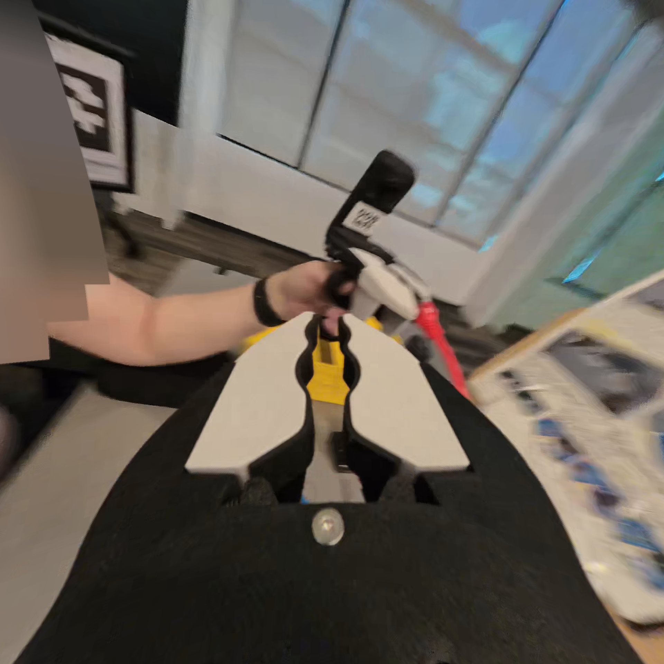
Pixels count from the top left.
> For this image, determine the depth of point <401, 13>. A rough figure will do. Say it as you would aloud.
Two hundred eight centimetres.
> Check whether the distance from the camera to point <443, 186> exceeds 590 centimetres. Reply YES or NO.
NO.
> Which one is farther, camera-wise: point <376, 263> or point <586, 217>?
Point <586, 217>.
> Calculate the distance from point <443, 186> to point <376, 263>. A rough figure will do. Say it as you would aloud.
Three hundred sixteen centimetres.
> depth from camera for point <217, 31>
A rough figure will do. Say it as you would aloud.
One hundred ninety-nine centimetres.
